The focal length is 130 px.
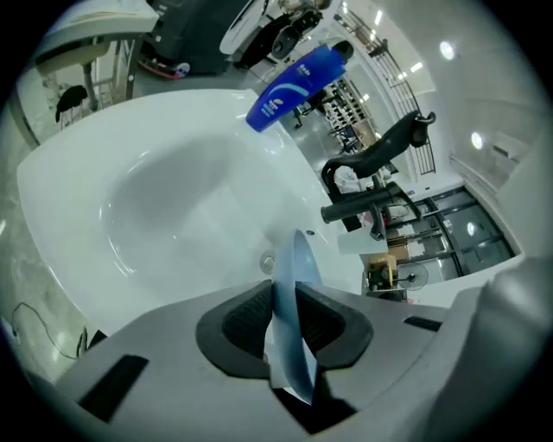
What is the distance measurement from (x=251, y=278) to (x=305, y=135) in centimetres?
214.5

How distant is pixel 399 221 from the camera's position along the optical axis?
3.563 meters

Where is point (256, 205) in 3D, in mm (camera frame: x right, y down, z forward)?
(-50, -30, 273)

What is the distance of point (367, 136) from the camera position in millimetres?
3689

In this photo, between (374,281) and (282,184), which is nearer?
(282,184)

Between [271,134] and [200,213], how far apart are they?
0.687ft

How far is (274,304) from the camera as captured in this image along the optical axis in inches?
3.99

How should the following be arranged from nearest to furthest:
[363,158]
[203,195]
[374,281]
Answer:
[203,195] → [363,158] → [374,281]

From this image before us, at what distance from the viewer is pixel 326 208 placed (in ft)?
1.016

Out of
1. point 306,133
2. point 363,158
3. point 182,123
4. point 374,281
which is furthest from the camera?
point 374,281

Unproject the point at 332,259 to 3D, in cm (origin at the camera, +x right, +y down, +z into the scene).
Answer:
(13.6, 10.4, 31.6)

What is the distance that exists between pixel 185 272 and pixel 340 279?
0.367 m

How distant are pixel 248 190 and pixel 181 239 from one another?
152 millimetres

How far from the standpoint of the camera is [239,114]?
19.2 centimetres

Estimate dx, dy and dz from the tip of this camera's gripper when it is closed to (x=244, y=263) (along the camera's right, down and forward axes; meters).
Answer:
(-0.084, 0.042, 0.155)

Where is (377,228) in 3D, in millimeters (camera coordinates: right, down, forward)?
(169, 16, 196)

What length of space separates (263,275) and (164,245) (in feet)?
0.703

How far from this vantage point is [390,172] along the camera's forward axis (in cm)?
423.3

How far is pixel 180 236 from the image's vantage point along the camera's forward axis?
0.182 meters

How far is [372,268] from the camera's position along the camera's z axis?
106.66 inches

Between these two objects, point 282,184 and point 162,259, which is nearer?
point 162,259

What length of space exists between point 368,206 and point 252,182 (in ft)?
0.799

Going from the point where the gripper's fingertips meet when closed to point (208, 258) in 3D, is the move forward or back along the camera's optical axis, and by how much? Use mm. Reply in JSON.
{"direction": "forward", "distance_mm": 107}

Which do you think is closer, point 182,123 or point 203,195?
point 182,123

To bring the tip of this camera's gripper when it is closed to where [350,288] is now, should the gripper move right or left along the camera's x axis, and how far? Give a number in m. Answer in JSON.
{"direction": "right", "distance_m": 0.218}

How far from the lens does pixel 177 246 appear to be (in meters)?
0.178

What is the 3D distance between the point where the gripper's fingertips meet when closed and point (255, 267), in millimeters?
191
